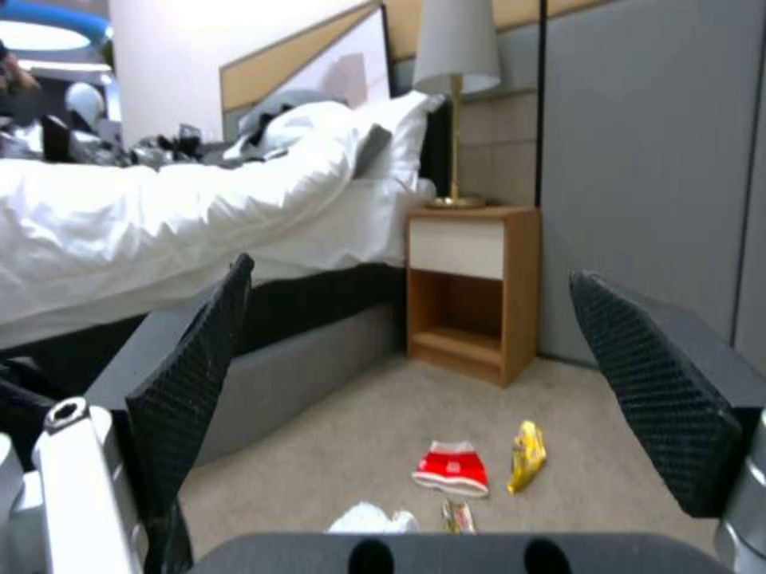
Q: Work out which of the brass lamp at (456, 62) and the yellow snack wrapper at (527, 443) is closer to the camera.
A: the yellow snack wrapper
